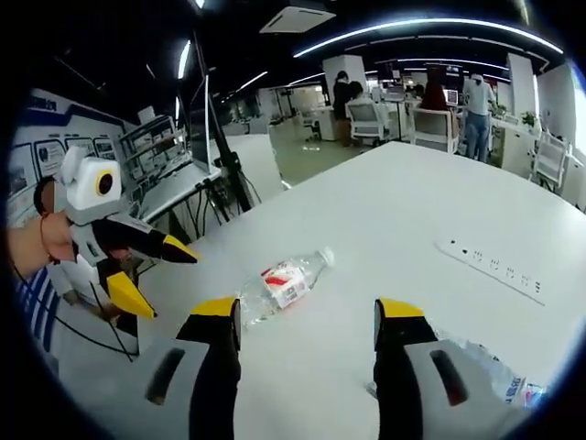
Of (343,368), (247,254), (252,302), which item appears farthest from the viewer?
(247,254)

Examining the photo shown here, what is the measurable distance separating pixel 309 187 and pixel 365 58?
18.406 feet

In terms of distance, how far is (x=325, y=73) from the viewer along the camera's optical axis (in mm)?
4429

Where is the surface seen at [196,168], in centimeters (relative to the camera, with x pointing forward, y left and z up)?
(53.1, 33.8, 14.2)

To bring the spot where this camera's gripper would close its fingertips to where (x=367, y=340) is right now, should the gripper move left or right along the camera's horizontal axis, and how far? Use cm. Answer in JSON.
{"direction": "right", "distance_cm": 7.1}

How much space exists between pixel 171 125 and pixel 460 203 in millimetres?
5229

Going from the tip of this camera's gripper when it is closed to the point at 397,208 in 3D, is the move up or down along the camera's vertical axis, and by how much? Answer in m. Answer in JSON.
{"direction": "up", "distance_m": 0.066}

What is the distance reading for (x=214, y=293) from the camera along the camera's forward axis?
0.31 metres

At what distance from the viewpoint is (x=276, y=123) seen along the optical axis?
15.316 ft

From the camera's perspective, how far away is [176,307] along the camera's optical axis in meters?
0.29

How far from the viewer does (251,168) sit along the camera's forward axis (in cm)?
188.8

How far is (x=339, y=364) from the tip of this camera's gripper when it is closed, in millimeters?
143

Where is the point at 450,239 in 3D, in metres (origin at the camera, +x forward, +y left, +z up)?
(0.293, -0.284, -0.051)

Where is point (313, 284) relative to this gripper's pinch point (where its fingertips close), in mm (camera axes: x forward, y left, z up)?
(157, -4, -55)

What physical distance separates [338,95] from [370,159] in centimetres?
250.9

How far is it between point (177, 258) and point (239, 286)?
0.16 metres

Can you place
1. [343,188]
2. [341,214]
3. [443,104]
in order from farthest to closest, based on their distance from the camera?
1. [443,104]
2. [343,188]
3. [341,214]

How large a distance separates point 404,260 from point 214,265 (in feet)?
1.24

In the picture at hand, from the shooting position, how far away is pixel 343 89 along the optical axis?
237.2 centimetres

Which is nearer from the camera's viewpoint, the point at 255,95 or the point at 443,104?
the point at 443,104

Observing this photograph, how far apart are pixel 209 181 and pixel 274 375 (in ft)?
1.33

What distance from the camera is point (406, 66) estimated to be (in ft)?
10.13

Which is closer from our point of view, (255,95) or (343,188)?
(343,188)

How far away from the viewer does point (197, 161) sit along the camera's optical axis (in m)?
0.55

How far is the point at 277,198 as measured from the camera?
0.58 metres

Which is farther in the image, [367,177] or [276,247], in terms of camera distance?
[367,177]

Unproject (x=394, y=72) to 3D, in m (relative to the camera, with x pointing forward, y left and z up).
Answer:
(2.261, -1.473, 2.284)
